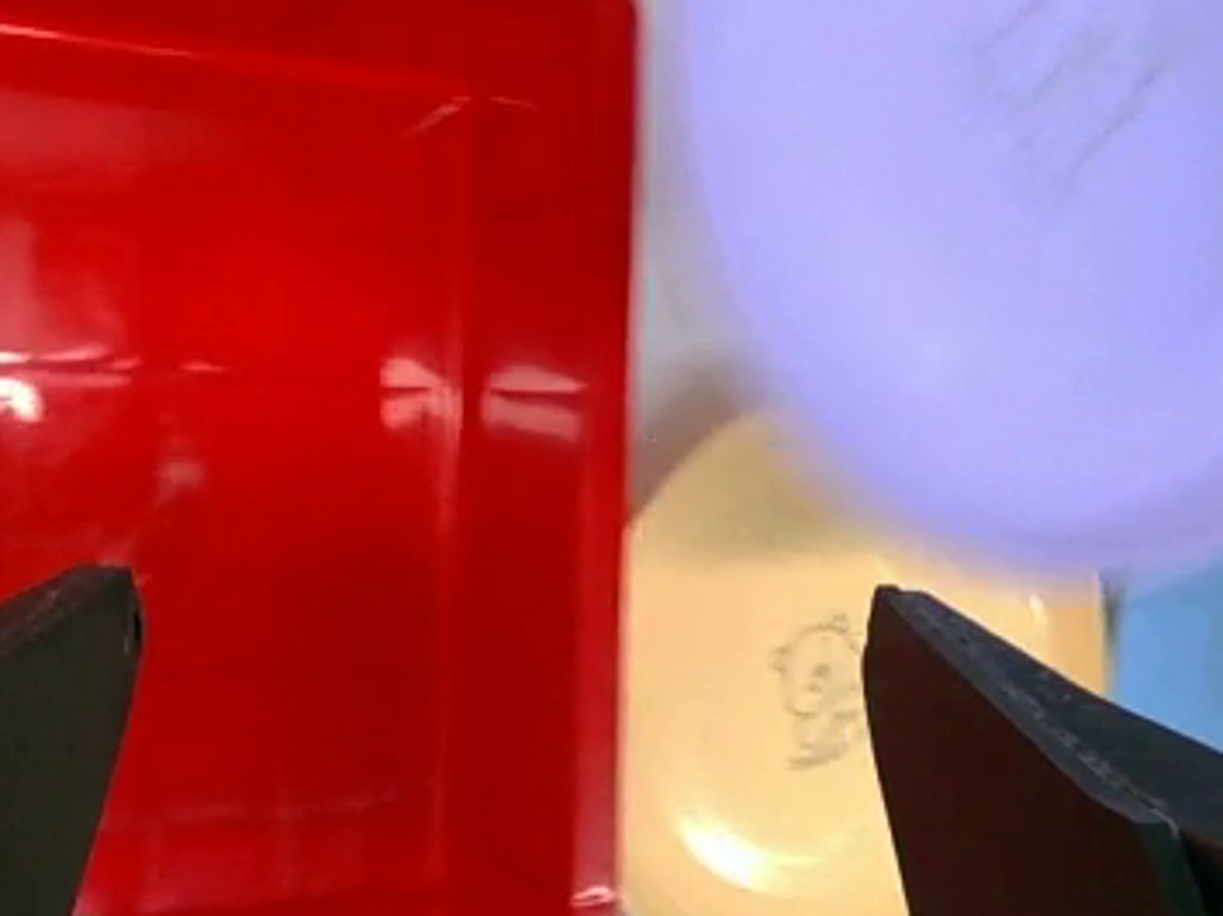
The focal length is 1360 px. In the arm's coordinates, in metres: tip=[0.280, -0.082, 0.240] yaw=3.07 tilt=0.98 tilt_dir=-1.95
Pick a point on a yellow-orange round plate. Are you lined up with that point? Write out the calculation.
Yellow-orange round plate: pixel (758, 841)
Spot straight below the gripper: (164, 542)
Gap right in the image ≈ 0.187 m
Gap up in the image ≈ -0.096 m
Image right, in the arm's axes = (cos(yaw), sin(yaw)) = (cos(3.07), sin(3.07)) = (-0.997, 0.072)
Image up, in the arm's axes = (-sin(yaw), cos(yaw)) = (-0.072, -0.997)
Move = gap right × image right + gap up × image up = 0.187 × (-0.997, 0.072) + (-0.096) × (-0.072, -0.997) = (-0.180, 0.109) m
New position = tip + move = (0.280, -0.082) + (-0.180, 0.109) = (0.100, 0.027) m
Length of the move = √((-0.180)² + 0.109²) = 0.210 m
Lined up (within 0.02 m)? 0.210 ≥ 0.02, so no
